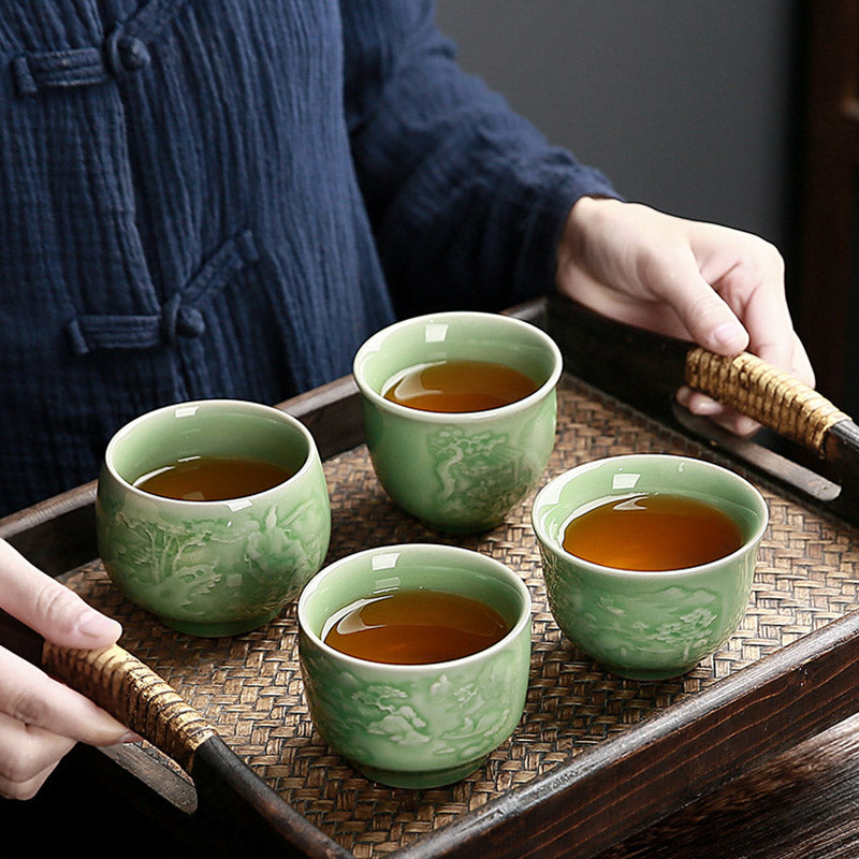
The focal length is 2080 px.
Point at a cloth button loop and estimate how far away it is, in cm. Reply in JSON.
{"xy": [79, 64], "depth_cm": 80.9}
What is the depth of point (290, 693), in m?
0.69
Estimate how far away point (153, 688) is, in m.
0.64
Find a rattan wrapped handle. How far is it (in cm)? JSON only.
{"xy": [132, 698], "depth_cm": 64.1}
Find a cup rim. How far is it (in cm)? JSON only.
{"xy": [651, 573], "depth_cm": 64.9}
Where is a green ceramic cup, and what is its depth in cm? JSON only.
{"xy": [415, 696], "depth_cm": 61.4}
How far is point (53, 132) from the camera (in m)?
0.82
